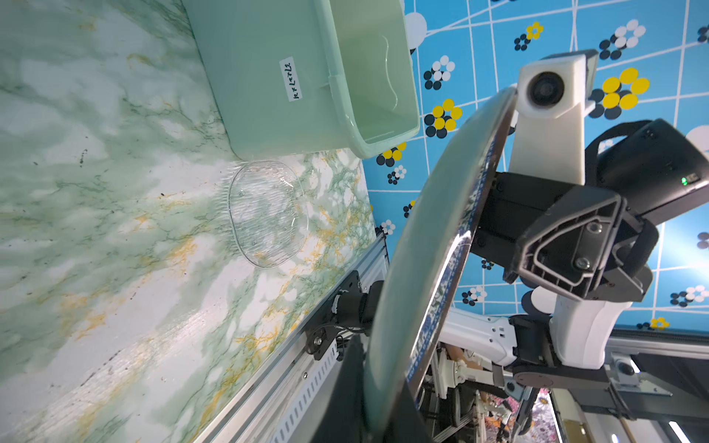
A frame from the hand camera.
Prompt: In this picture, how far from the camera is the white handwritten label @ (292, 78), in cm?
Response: Roughly 26 centimetres from the viewpoint.

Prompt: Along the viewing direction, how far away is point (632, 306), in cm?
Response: 60 centimetres.

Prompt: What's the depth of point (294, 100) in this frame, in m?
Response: It's 0.26 metres away.

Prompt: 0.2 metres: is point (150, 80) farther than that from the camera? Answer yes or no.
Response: yes

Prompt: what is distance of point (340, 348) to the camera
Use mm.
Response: Close to 512 millimetres.

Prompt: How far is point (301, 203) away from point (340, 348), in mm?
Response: Roughly 294 millimetres.

